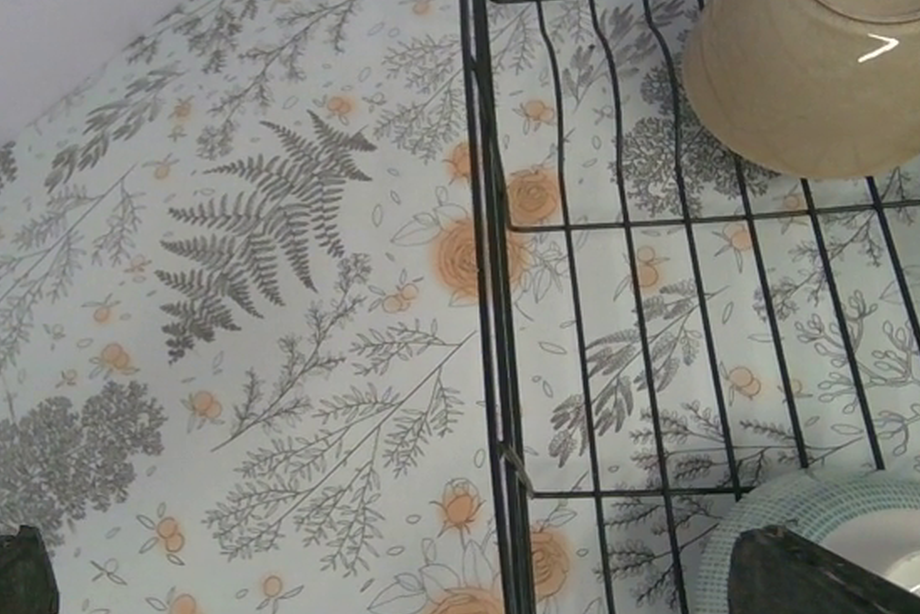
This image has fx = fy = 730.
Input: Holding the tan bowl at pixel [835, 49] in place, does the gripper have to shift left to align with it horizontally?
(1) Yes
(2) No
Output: 2
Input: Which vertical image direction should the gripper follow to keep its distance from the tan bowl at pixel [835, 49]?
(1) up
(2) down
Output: 2
